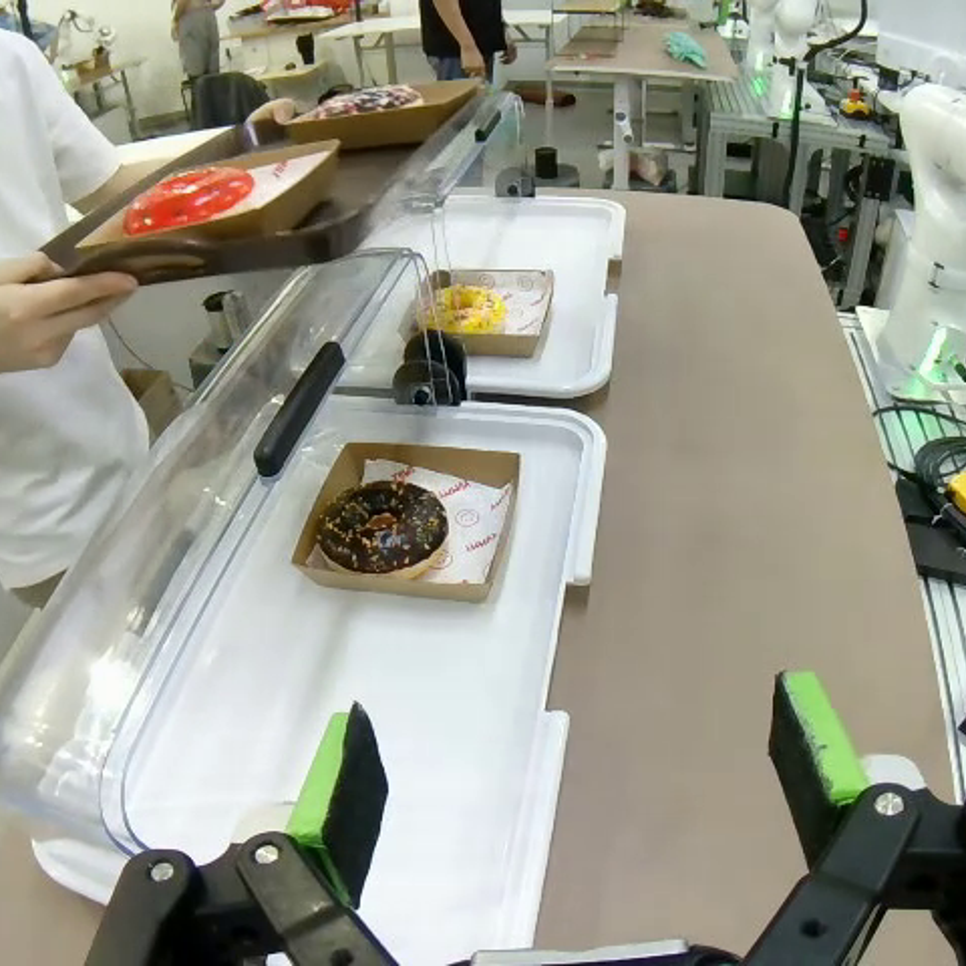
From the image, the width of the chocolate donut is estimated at 9.3 centimetres.
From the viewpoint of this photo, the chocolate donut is 51.0 centimetres away.
